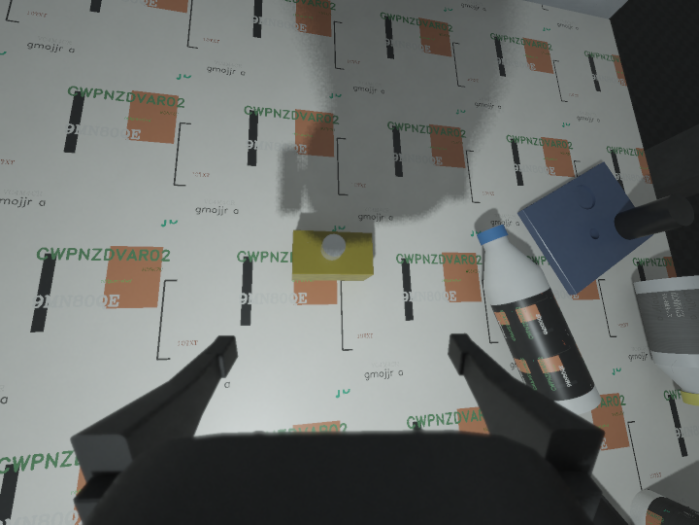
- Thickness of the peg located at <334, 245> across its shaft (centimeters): 2 cm
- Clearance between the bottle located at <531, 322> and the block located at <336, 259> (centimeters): 13 cm
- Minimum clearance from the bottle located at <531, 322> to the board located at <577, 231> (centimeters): 6 cm
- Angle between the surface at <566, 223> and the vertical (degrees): 90 deg
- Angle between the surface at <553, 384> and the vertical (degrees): 43 deg
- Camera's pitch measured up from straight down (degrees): 17 deg
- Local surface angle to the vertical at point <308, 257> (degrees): 90 deg
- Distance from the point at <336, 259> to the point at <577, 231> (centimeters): 33 cm
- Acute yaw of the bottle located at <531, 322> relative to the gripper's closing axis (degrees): 70 deg
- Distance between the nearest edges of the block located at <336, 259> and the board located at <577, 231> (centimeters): 22 cm
